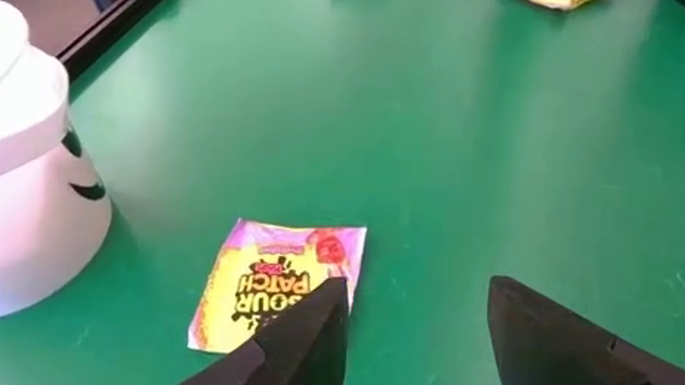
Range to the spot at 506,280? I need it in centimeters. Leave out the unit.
10.1
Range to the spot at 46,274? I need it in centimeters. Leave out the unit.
26.7
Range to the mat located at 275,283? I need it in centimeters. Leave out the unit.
25.0
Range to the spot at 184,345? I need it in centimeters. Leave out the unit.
24.1
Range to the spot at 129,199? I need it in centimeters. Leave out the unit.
31.9
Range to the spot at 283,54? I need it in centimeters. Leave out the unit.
41.5
